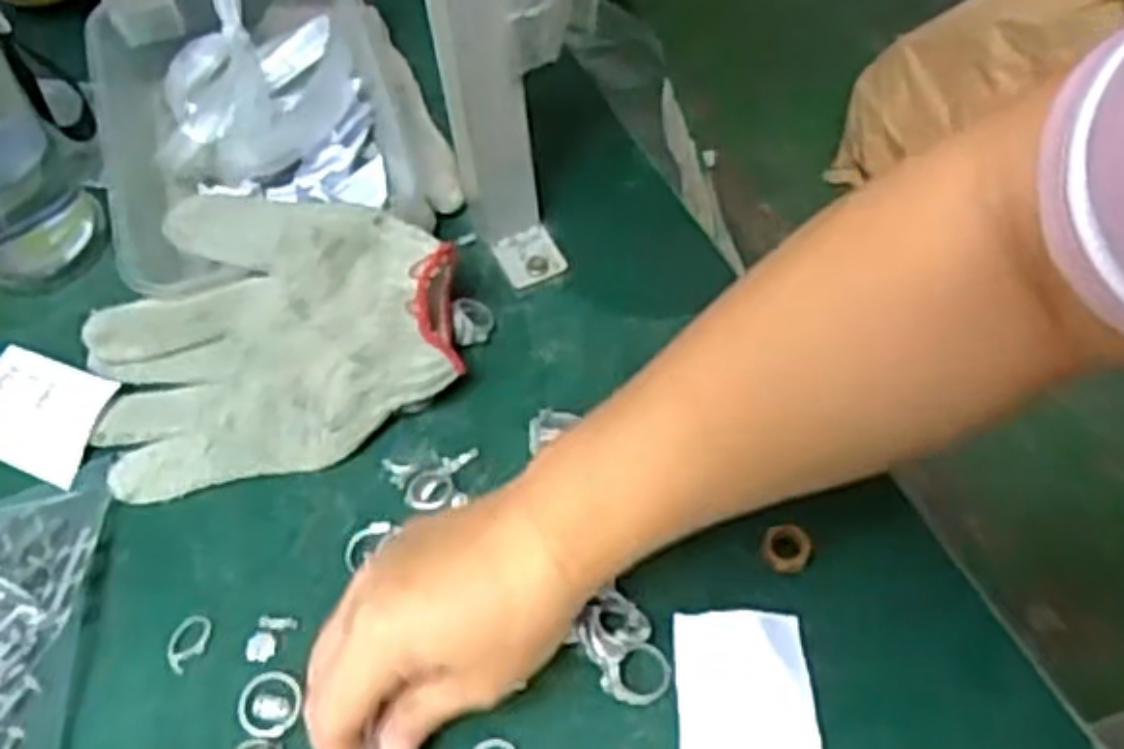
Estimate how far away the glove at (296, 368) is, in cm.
52.9
